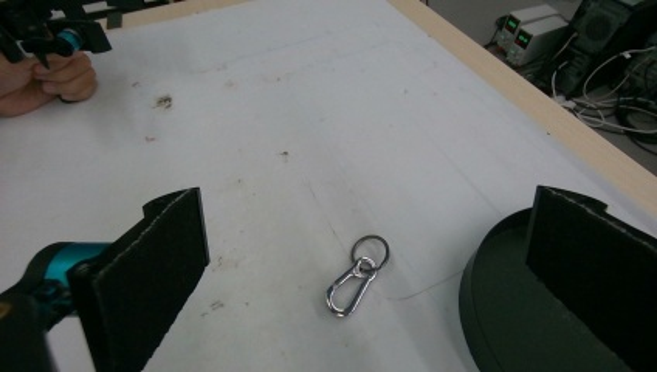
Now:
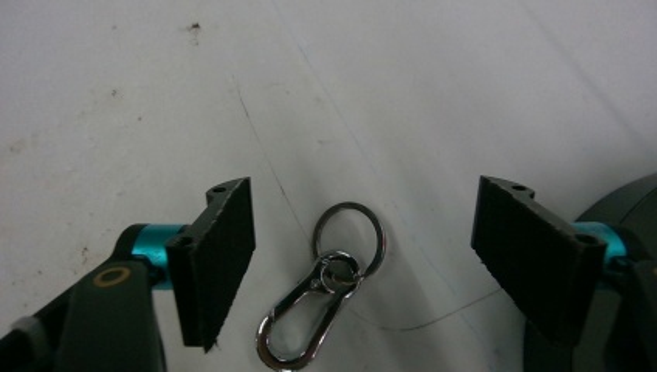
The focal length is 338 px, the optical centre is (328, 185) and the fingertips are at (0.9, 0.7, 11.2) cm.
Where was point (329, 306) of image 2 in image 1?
[361, 284]
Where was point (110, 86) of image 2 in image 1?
[237, 177]
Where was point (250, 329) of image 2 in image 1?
[318, 298]
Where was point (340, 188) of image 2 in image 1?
[363, 231]
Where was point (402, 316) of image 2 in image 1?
[398, 292]
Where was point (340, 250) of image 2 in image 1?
[365, 256]
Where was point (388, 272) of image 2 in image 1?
[390, 271]
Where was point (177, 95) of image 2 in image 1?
[275, 184]
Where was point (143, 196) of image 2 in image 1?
[255, 232]
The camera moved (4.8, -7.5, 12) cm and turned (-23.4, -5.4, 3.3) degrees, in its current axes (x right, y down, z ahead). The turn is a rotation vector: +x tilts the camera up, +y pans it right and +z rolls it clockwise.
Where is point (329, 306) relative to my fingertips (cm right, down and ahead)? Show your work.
Same point in image 1: (361, 284)
Lens distortion: small
With the camera's turn undone = (361, 284) rotated by (23.4, 5.4, -3.3) degrees = (394, 140)
Parallax in y = 140 - 306 = -166 px
Pixels from centre = 140 - 185 = -45 px
Depth = (focal length * move down - pixels from centre * move ahead) / parallax = (338 * (-7.5) - (-45) * 12) / (-166) = (-2535 - (-540)) / (-166) = -1995 / (-166) = 12.0 cm
Right of the camera = (x - centre x) * depth / focal length = (329 - 328) * 12.0 / 338 = 0.0 cm
Down from the camera = (y - centre y) * depth / focal length = (306 - 185) * 12.0 / 338 = 4.3 cm
From the fingertips = (right, down, depth) - fingertips = (0.0, 4.3, 12.0) - (0.9, 0.7, 11.2) = (-0.9, 3.6, 0.8) cm
Between the fingers? no
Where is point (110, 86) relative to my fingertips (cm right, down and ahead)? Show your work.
Same point in image 1: (237, 177)
Lens distortion: small
With the camera's turn undone = (237, 177) rotated by (23.4, 5.4, -3.3) degrees = (259, 36)
Parallax in x = 259 - 110 = 149 px
Pixels from centre = 259 - 328 = -69 px
Depth = (focal length * move right - pixels from centre * move ahead) / parallax = (338 * 4.8 - (-69) * 12) / 149 = (1622.4 - (-828)) / 149 = 2450.4 / 149 = 16.4 cm
Right of the camera ~ -10.7 cm
Down from the camera ~ -4.9 cm
From the fingertips = (right, down, depth) - fingertips = (-10.7, -4.9, 16.4) - (0.9, 0.7, 11.2) = (-11.6, -5.6, 5.2) cm
Between the fingers? no
